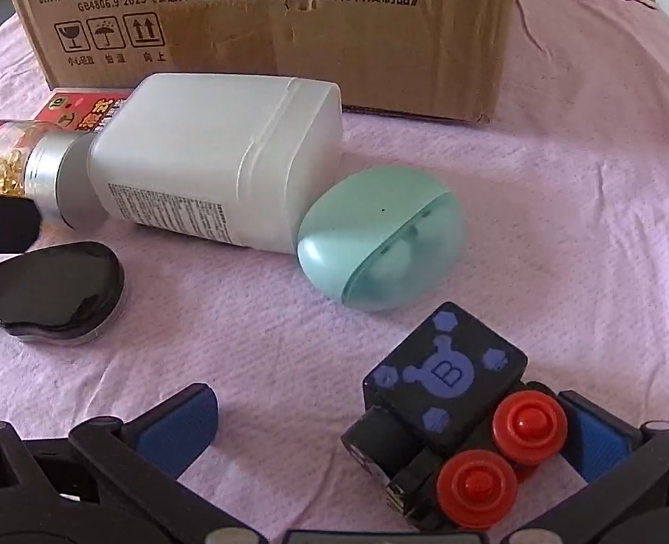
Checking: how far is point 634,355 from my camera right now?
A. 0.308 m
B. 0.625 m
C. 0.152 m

C

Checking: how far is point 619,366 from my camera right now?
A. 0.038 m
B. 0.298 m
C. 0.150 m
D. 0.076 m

C

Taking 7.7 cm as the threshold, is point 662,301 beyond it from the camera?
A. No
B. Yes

B

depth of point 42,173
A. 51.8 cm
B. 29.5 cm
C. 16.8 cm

C

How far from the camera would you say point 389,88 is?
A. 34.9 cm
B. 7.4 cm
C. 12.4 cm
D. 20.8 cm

D

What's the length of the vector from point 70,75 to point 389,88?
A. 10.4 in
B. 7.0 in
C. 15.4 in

B

